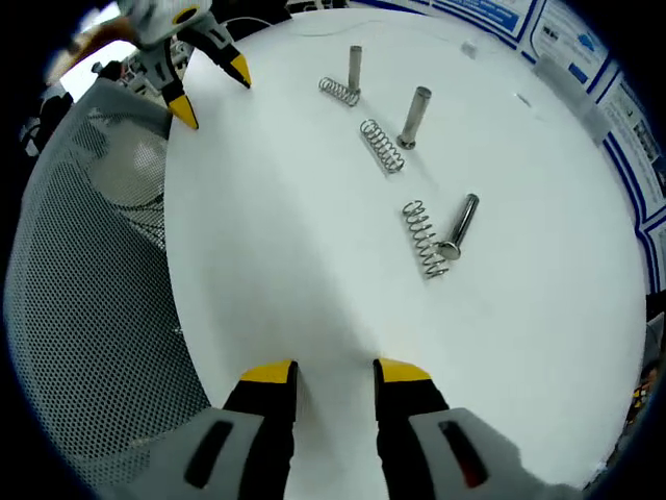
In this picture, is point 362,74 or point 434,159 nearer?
point 434,159

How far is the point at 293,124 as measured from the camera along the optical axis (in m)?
0.173

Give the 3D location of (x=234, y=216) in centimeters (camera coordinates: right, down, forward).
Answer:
(-7.6, -3.0, 14.8)

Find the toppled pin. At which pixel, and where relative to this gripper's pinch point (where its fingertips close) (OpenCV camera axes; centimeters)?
(459,226), offset (8.0, -8.3, 0.8)

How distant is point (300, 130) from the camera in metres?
0.170

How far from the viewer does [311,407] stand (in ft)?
0.367

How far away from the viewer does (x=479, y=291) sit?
0.131m

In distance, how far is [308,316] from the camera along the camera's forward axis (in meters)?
0.129

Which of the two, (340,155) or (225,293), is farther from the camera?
(340,155)

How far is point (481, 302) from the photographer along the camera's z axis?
129 mm

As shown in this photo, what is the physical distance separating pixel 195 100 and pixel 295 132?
0.205 meters

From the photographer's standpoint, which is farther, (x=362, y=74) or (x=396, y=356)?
(x=362, y=74)

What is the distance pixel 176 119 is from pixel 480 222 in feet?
1.227

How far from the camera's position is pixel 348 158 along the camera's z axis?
0.160m

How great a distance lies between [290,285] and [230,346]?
0.058 meters

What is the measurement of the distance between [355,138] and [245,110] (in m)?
0.129

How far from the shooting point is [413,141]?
0.159 metres

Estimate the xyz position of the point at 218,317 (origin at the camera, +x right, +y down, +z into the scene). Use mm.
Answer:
(-80, 40, 128)
